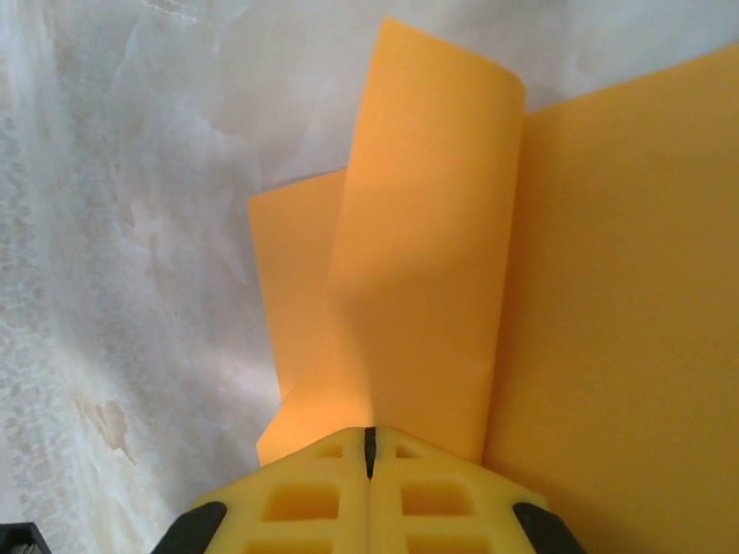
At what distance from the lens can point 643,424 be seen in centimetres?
6.1

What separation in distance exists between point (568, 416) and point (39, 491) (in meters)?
0.447

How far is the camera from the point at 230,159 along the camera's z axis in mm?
117

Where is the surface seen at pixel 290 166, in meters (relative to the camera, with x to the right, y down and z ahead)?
(-0.018, -0.026, 0.102)

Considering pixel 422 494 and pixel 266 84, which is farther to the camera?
pixel 266 84

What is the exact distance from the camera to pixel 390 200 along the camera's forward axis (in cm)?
7.7

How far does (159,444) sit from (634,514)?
16.9 cm

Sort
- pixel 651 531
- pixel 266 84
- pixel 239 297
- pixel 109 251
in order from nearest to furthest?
pixel 651 531 < pixel 266 84 < pixel 239 297 < pixel 109 251

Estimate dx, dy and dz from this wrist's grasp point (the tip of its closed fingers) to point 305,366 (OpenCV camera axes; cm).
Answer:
(-1.6, -1.5, 1.5)

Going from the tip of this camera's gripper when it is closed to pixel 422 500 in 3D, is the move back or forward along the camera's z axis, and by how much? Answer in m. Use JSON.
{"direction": "back", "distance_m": 0.022}

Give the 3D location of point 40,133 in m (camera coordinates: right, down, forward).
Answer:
(-0.161, -0.073, 0.221)

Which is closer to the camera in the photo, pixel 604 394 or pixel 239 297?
pixel 604 394

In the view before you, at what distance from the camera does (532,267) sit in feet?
0.224

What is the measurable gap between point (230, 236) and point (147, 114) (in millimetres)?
57

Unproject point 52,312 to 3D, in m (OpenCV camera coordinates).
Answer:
(-0.181, 0.017, 0.256)

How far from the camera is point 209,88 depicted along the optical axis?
118 millimetres

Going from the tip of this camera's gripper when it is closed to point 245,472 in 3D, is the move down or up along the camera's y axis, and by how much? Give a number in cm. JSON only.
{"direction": "down", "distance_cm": 2.2}

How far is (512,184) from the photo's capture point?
2.62 inches

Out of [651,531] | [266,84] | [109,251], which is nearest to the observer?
[651,531]

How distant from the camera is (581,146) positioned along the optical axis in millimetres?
61

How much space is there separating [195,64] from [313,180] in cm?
5.6

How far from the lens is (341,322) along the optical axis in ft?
0.291

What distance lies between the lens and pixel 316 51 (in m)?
0.091

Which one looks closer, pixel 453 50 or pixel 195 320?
pixel 453 50

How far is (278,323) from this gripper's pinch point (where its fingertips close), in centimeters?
4.0

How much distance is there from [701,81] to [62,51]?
8.75 inches

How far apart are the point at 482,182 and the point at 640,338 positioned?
0.031 m
